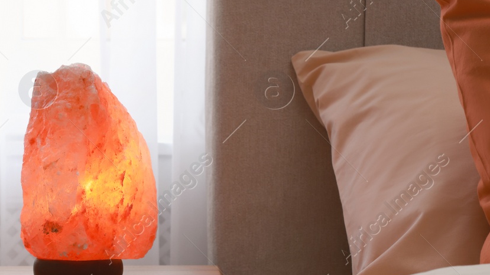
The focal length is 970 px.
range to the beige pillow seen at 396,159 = 98 centimetres.
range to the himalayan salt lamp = 92 centimetres.
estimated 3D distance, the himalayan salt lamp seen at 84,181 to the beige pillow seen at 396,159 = 32 centimetres.
